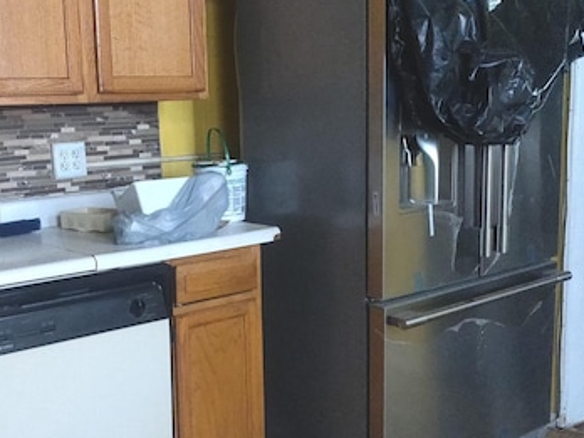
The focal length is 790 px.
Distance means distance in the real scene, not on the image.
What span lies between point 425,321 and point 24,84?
1.31 m

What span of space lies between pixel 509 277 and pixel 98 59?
147cm

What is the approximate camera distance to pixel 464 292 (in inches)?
97.3

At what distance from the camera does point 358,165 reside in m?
2.26

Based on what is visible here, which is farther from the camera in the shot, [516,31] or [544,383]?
[544,383]

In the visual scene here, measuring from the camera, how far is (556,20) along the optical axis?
245 cm

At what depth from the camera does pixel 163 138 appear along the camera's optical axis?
2797 mm

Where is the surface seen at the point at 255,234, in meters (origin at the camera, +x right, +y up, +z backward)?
(-0.11, -0.04, -2.33)

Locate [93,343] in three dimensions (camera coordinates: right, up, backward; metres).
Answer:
(-0.51, -0.32, -2.00)

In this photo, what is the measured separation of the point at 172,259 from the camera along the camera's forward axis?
2.16 meters

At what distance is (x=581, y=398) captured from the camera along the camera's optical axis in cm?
300

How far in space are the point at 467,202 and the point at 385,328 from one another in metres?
0.48

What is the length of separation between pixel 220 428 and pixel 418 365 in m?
0.62

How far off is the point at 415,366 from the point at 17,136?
1405 millimetres

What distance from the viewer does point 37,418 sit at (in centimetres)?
192

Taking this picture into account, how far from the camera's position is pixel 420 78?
2.12 m

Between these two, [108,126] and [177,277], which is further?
[108,126]

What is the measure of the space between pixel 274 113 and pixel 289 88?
0.11 m

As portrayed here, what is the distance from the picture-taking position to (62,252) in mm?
2046

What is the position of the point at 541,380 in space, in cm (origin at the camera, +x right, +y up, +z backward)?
(86, -56, -280)
